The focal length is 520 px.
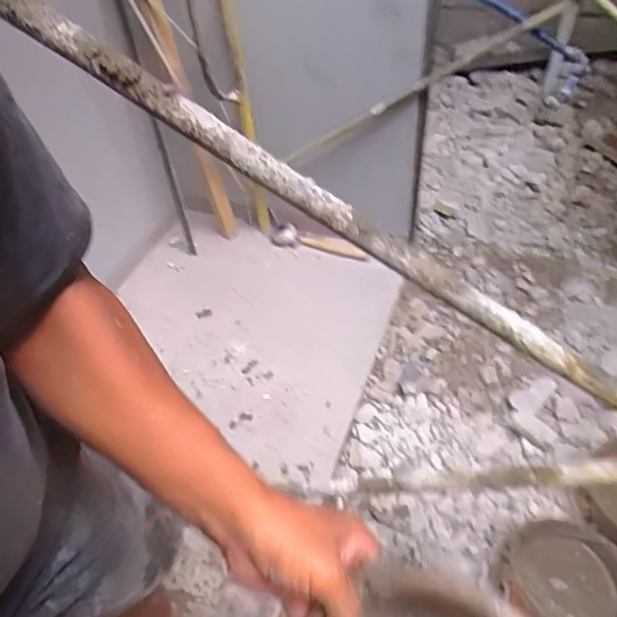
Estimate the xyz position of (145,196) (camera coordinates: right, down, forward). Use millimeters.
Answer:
(-595, -411, 1910)

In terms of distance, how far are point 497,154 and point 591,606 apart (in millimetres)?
1946

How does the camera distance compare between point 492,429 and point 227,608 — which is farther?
point 492,429

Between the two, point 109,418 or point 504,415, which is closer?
point 109,418

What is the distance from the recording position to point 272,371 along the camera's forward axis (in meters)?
1.591

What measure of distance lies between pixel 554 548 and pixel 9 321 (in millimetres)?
1168

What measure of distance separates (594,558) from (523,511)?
23.9 cm

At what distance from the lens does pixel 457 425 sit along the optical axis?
1470 mm

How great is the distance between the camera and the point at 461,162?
2713 mm

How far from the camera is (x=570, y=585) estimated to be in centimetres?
108.3

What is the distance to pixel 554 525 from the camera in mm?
1121

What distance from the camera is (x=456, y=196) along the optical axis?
2226 mm

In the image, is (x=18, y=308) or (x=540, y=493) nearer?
(x=18, y=308)

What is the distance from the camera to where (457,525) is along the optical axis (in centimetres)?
128.8

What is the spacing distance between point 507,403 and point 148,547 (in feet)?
3.667

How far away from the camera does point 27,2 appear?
31.9 cm

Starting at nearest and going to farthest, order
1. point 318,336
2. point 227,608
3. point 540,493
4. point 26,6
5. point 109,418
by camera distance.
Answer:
point 26,6
point 109,418
point 227,608
point 540,493
point 318,336

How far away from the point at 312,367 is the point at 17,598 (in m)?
1.148

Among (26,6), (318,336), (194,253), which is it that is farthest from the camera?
(194,253)

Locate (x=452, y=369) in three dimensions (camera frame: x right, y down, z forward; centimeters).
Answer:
(44.1, 18.5, 159.7)

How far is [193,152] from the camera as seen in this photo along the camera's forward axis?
6.306 ft

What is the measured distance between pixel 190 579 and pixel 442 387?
0.847 m

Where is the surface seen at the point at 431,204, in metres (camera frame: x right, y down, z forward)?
(0.495, -0.420, 2.102)
